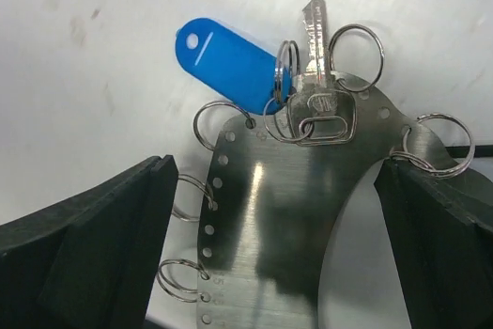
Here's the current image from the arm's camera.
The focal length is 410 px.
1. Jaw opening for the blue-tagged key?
22 millimetres
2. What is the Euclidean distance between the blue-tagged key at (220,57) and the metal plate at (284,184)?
53 millimetres or so.
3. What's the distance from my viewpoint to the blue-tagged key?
It's roughly 149 millimetres from the lens.
